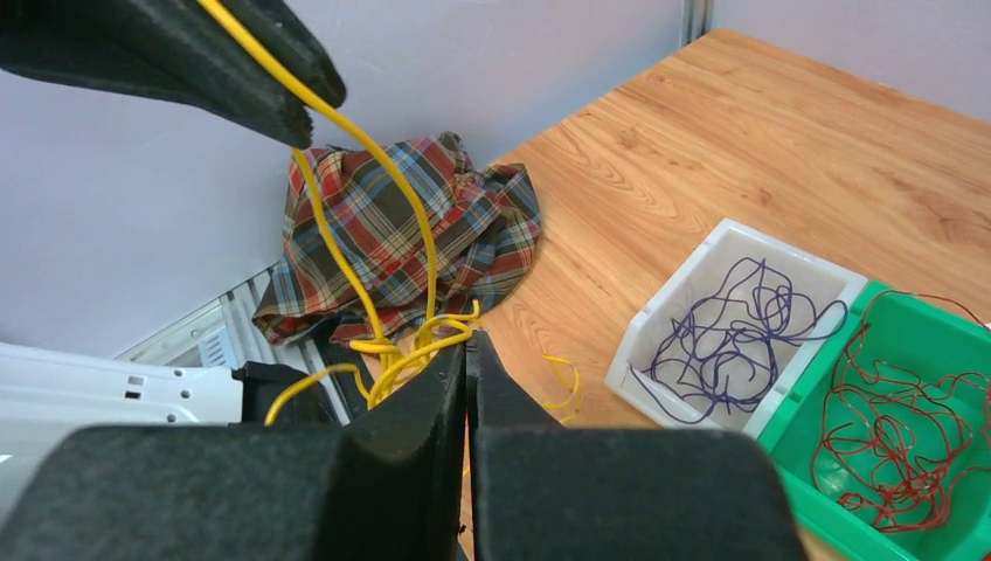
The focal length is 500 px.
Which way must you shift to be aligned with the white bin seen at (824, 281): left or right? right
Report the depth value at the plaid cloth seen at (483, 210). Give it in cm. 52.0
